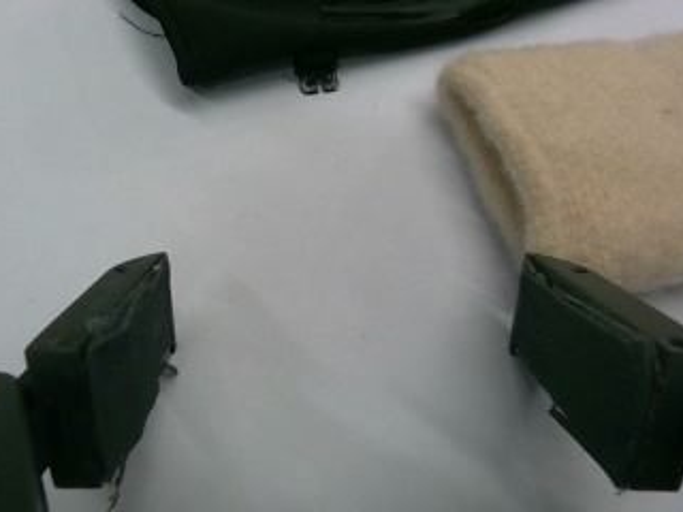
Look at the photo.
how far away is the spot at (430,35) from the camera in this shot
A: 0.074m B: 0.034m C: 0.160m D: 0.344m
C
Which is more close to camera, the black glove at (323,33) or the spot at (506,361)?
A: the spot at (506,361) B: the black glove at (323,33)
A
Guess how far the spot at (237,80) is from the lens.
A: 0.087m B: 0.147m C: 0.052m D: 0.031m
B
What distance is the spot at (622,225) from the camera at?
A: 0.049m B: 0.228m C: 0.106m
C
